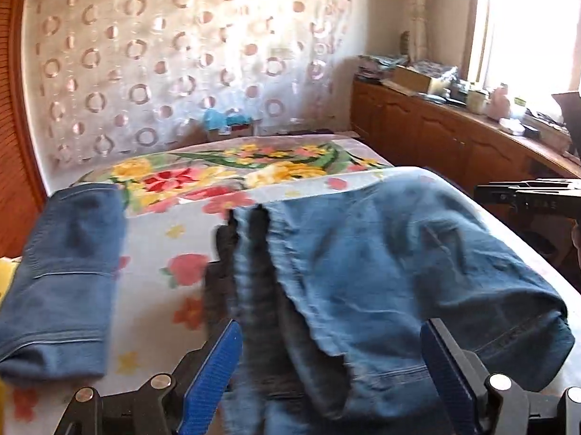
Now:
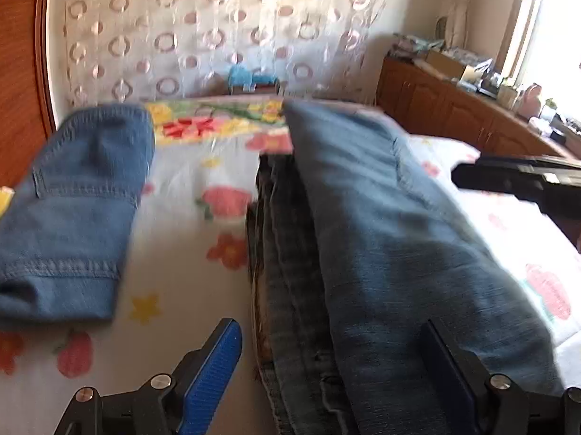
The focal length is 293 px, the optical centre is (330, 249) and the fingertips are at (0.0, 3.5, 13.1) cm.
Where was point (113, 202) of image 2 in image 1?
[95, 277]
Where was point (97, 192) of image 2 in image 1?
[81, 270]
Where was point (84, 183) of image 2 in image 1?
[70, 262]
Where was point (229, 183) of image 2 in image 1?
[190, 250]
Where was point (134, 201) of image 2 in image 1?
[112, 275]
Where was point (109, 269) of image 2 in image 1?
[98, 334]
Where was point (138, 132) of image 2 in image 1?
[110, 210]
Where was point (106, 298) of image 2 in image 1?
[98, 357]
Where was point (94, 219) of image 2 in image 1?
[81, 294]
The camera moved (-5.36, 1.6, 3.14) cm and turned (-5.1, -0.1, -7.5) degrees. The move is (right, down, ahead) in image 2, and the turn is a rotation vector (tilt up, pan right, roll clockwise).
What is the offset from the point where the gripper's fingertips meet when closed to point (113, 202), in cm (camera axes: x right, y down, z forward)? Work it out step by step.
Same point in image 1: (95, 277)
Lens distortion: too large to triangulate
Estimated depth ≈ 17.3 cm
Right of the camera ≈ -16.3 cm
Down from the camera ≈ -3.5 cm
From the fingertips = (right, down, depth) − fingertips = (-16.3, -3.5, 17.3) − (0.0, 3.5, 13.1) = (-16.3, -7.0, 4.2) cm
If I closed now, would that point be between the fingertips? no
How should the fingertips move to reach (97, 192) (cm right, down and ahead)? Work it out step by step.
Same point in image 1: (81, 270)
Lens distortion: too large to triangulate
Estimated depth ≈ 17.2 cm
Right of the camera ≈ -18.3 cm
Down from the camera ≈ -4.4 cm
From the fingertips = (right, down, depth) − fingertips = (-18.3, -4.4, 17.2) − (0.0, 3.5, 13.1) = (-18.3, -7.9, 4.1) cm
If I closed now, would that point be between the fingertips? no
